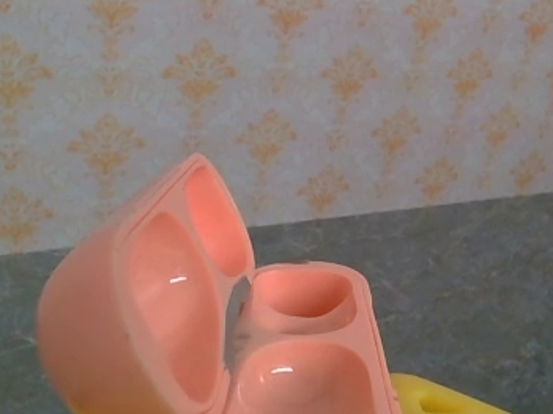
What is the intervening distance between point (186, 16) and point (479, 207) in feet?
1.392

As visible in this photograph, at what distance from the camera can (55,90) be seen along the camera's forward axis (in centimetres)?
46.2

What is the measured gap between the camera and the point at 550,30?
62.8cm

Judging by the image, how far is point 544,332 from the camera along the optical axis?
0.549 metres

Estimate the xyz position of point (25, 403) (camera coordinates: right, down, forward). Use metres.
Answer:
(-0.161, 0.126, 0.407)

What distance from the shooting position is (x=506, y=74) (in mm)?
640

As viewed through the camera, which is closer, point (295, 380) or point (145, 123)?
point (295, 380)

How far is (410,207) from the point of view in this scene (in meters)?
0.692

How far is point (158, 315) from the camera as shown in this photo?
2.81 inches

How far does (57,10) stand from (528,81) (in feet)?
1.587

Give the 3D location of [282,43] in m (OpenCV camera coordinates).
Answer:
(0.006, -0.138, 0.515)

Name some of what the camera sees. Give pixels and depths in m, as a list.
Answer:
- salmon-pink charging case [295, 389]: 0.077 m

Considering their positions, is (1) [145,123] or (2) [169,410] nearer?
(2) [169,410]

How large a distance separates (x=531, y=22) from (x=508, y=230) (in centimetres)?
22.6

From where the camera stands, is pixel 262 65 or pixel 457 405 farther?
pixel 262 65

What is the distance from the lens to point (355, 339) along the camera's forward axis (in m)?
0.082

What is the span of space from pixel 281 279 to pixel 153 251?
0.101 ft

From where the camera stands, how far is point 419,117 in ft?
2.046
